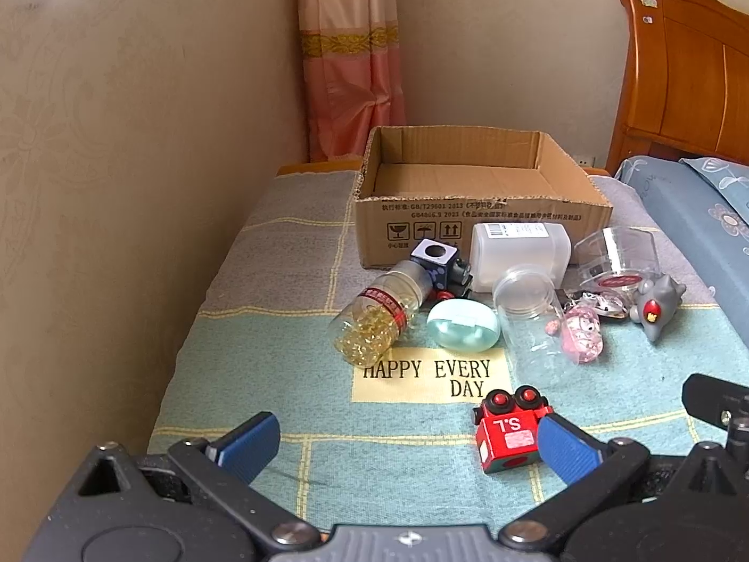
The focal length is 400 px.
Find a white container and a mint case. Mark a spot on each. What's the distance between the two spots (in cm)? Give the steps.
White container: at (520, 254), depth ≈ 32.7 cm
Mint case: at (464, 327), depth ≈ 30.7 cm
Offset in the image plane ≈ 8.1 cm
Depth offset = 32.7 - 30.7 = 2.0 cm
Distance = √(offset in the image plane² + depth offset²) = √(8.1² + 2.0²) = 8.3 cm
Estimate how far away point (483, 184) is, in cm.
50.6
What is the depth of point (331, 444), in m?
0.258
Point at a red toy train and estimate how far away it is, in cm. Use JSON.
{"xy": [507, 431], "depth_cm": 23.4}
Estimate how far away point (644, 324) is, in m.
0.313
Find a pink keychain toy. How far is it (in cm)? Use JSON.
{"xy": [584, 334], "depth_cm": 29.5}
